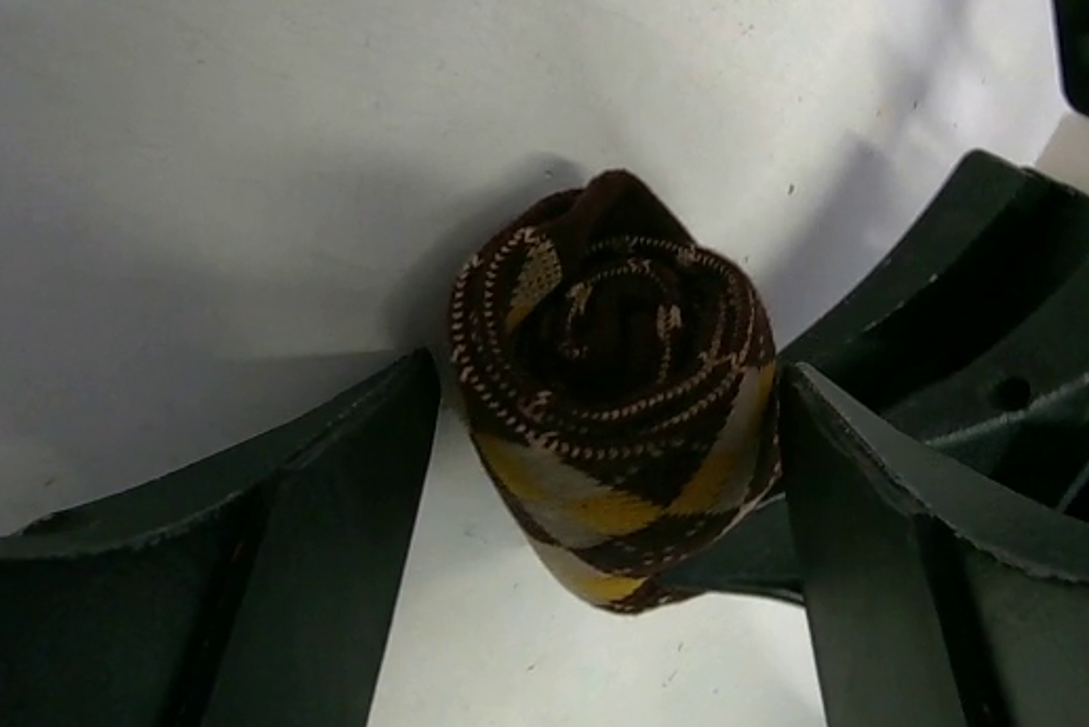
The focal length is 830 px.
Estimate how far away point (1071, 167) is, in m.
0.205
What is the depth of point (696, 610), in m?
0.281
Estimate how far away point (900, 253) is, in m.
0.202
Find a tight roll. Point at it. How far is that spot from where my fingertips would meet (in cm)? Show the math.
Where the fingertips would meet: pixel (602, 377), depth ≈ 14.9 cm
Tight roll: pixel (620, 380), depth ≈ 13.3 cm
Forward = object depth - fingertip depth = 13.3 - 14.9 = -1.6 cm
Right of the fingertips ≈ 0.4 cm
Down from the fingertips ≈ -0.1 cm
Straight-line distance = sqrt(forward^2 + right^2 + down^2) = sqrt((-1.6)^2 + 0.4^2 + (-0.1)^2) = 1.7 cm
